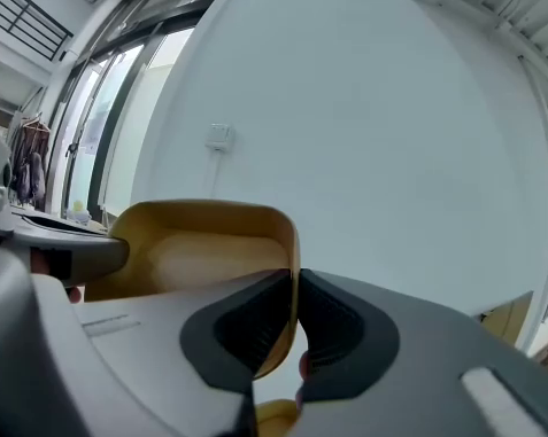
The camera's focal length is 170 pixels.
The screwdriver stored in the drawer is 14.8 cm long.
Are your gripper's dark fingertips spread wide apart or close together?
Close together

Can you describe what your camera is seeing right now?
A gripper with dark fingertips is at a yellowish-tan, tray-like object in a white-walled room with tall dark-framed windows and clothes hanging at the left.

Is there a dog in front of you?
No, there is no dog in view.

the depth at the spot at (421, 213)?
44.7 centimeters

Tell me by how much the spot at (201, 60) is farther from the camera than the point located at (199, 243).
39.3 centimeters

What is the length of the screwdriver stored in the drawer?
The screwdriver is 14.8 cm long.

